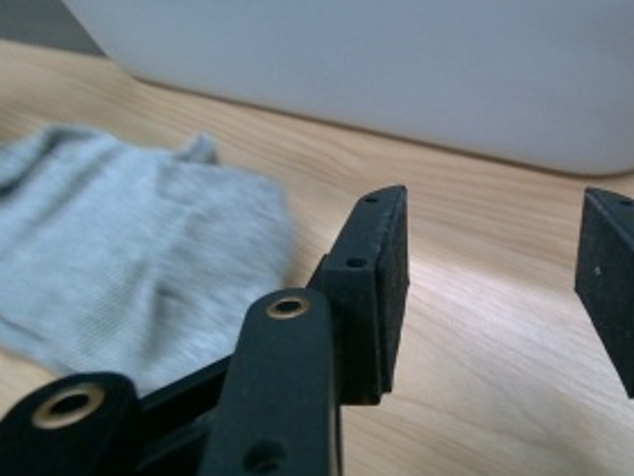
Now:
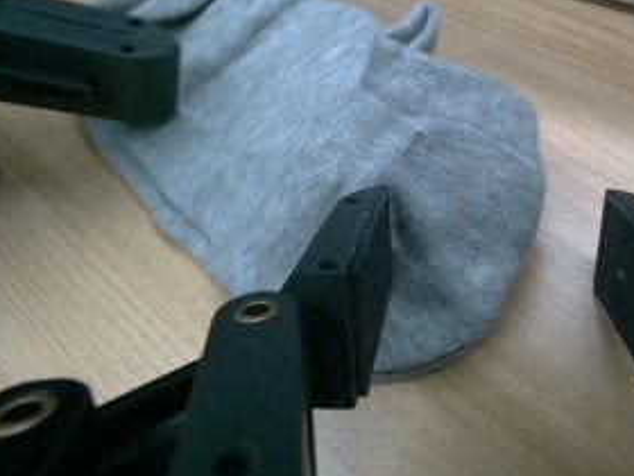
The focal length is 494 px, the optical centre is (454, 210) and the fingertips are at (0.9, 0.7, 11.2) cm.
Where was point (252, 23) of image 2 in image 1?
[72, 176]
